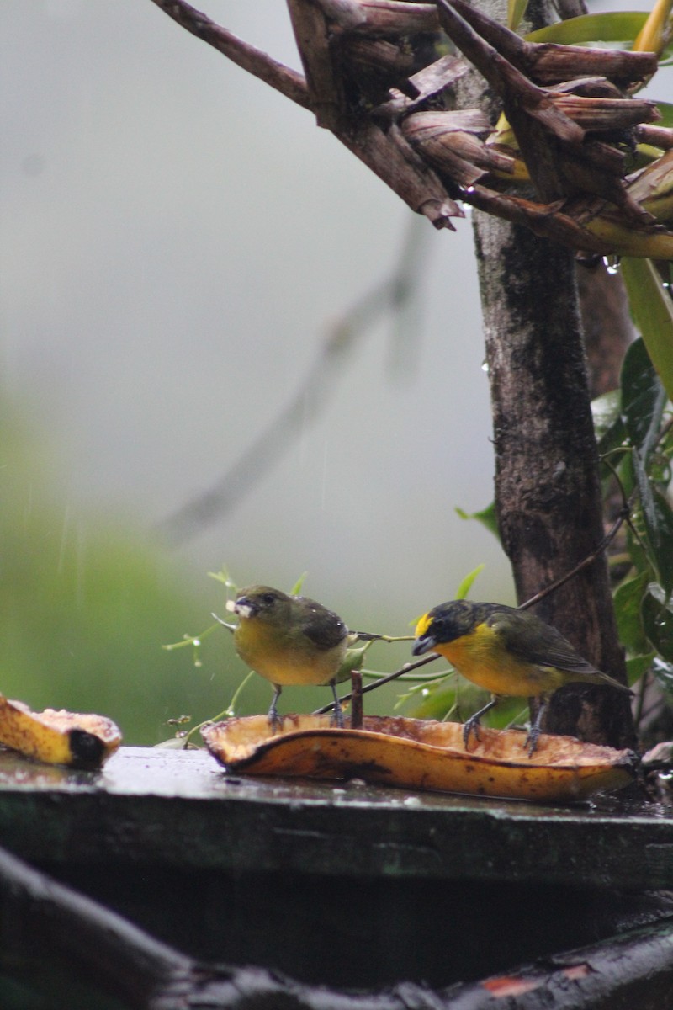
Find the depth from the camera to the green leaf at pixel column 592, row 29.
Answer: 80.2 centimeters
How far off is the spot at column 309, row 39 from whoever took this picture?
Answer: 65.3 centimeters
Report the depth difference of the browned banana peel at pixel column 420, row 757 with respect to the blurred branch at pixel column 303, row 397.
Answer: -44.4 centimeters
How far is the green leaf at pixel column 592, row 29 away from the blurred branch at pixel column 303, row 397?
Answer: 37.4 centimeters
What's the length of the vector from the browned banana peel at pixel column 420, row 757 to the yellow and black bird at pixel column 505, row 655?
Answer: 18.0 centimeters
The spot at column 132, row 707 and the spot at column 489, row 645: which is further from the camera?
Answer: the spot at column 132, row 707
